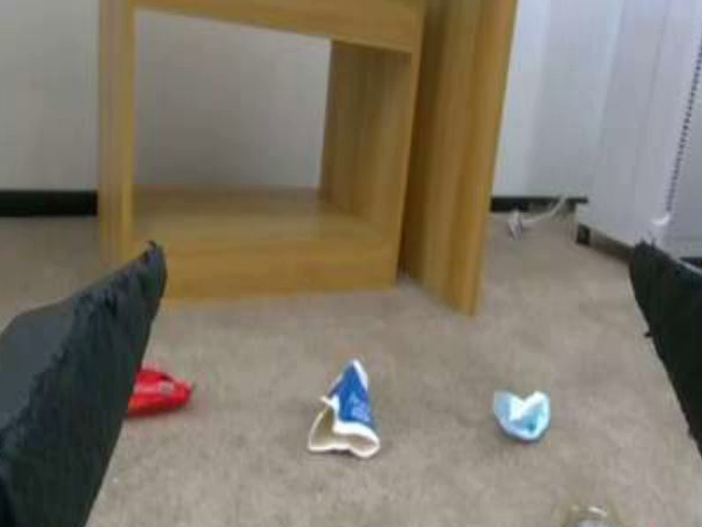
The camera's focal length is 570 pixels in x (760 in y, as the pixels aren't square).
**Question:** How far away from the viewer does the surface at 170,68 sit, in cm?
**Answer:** 141

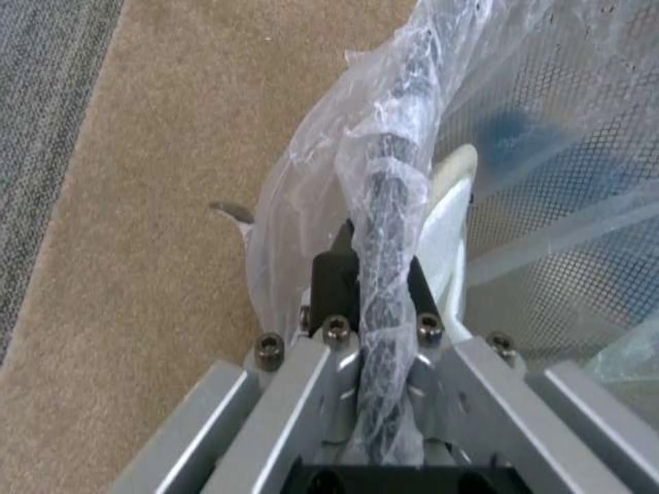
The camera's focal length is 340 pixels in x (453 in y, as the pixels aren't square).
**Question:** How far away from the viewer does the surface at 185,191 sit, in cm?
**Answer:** 36

